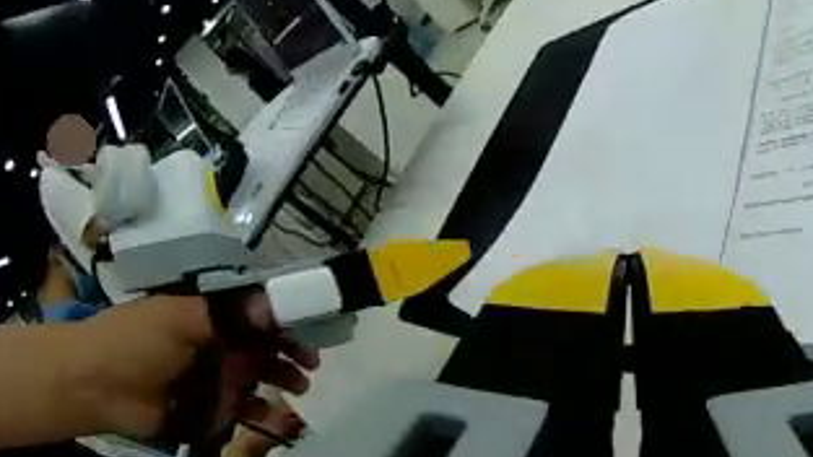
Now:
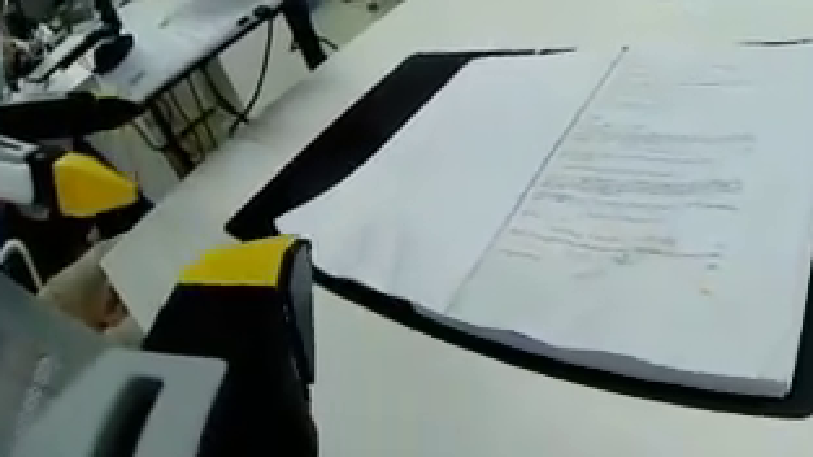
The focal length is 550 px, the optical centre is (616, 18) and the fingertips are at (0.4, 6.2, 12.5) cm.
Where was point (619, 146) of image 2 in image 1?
out of view
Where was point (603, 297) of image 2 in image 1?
out of view
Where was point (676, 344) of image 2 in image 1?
out of view
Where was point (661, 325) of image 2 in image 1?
out of view
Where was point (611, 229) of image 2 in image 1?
out of view
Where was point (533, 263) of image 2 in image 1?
[795, 238]
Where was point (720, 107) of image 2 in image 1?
out of view
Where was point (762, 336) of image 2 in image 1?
out of view
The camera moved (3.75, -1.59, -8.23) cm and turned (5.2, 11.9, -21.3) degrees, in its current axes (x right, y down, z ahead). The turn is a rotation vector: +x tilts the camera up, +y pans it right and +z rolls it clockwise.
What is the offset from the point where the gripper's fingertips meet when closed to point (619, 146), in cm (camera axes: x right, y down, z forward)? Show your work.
Match in image 1: out of view, so can't triangulate
Depth by eye ≈ 36.8 cm
Right of the camera ≈ 0.2 cm
Down from the camera ≈ 8.8 cm
From the fingertips = (right, down, depth) - fingertips = (0.2, 8.8, 36.8) - (0.4, 6.2, 12.5) = (-0.2, 2.6, 24.3) cm
Would the fingertips close on that exact spot? no
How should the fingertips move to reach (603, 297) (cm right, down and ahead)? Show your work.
Match in image 1: out of view, so can't triangulate
Depth by eye ≈ 25.3 cm
Right of the camera ≈ -0.6 cm
Down from the camera ≈ 14.2 cm
From the fingertips = (right, down, depth) - fingertips = (-0.6, 14.2, 25.3) - (0.4, 6.2, 12.5) = (-1.0, 8.0, 12.8) cm
Would the fingertips close on that exact spot? no
